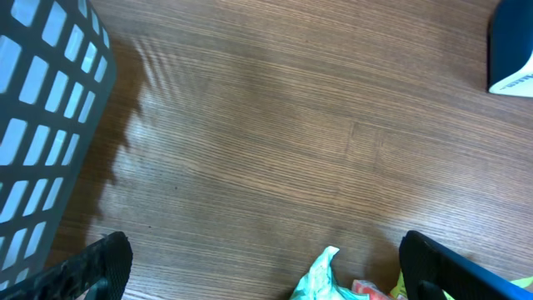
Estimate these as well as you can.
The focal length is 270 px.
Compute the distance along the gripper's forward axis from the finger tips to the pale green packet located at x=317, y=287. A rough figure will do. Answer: 4 inches
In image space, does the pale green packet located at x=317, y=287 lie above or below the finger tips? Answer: below
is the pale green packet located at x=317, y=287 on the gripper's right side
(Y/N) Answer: Y
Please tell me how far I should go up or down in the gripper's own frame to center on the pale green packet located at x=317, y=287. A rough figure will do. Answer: down 6 inches
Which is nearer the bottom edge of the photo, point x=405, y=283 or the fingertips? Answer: point x=405, y=283
